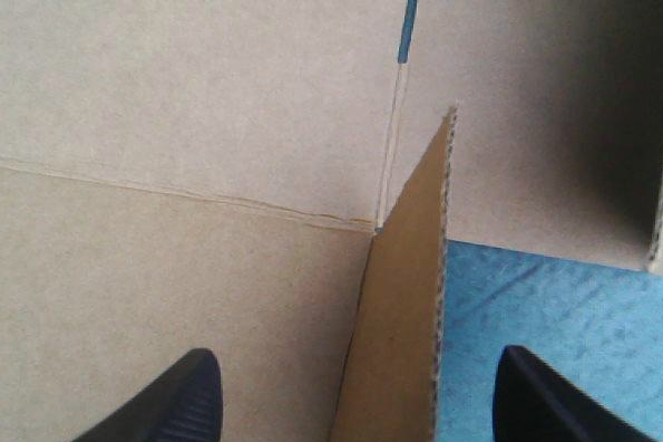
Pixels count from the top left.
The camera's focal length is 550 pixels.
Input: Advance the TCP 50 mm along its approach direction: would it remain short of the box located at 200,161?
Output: Yes.
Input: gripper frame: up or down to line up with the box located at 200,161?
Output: Up.
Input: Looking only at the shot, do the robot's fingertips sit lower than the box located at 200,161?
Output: Yes.
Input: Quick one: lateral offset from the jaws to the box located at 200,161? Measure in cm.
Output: 5.8 cm left.
